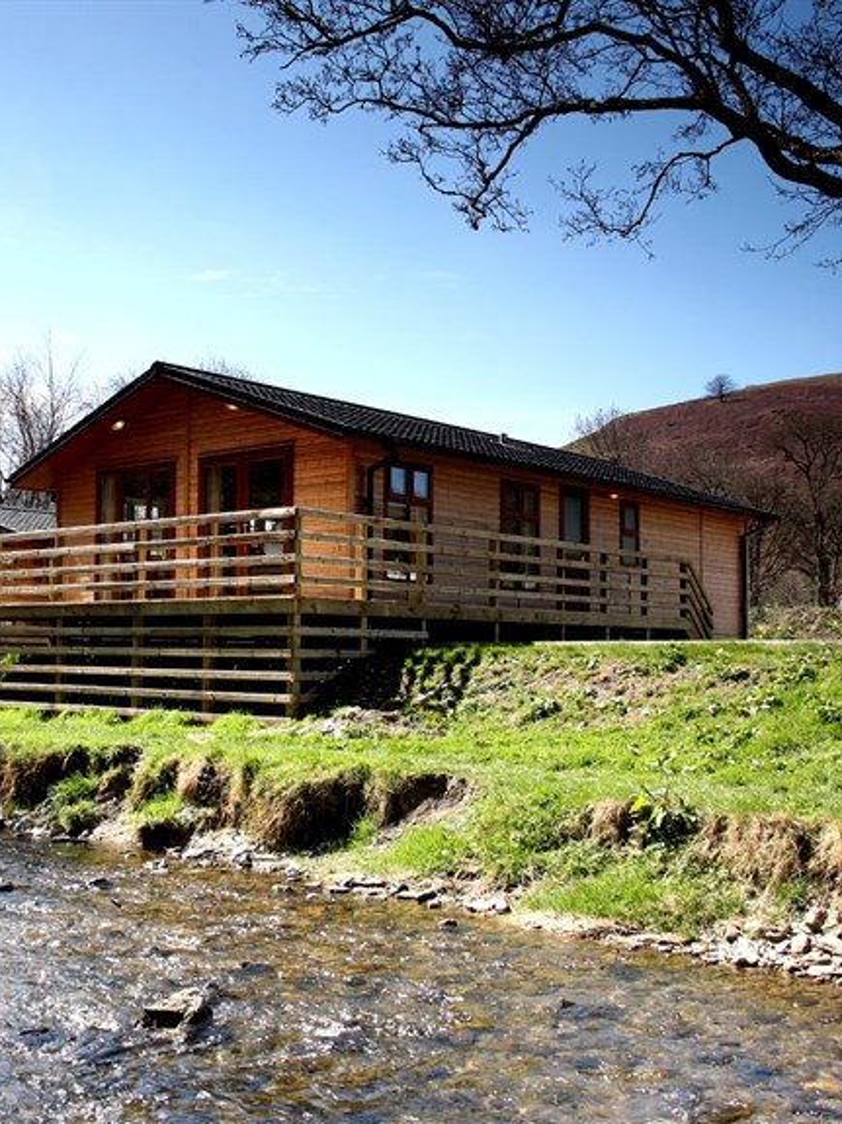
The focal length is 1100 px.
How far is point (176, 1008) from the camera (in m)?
6.246
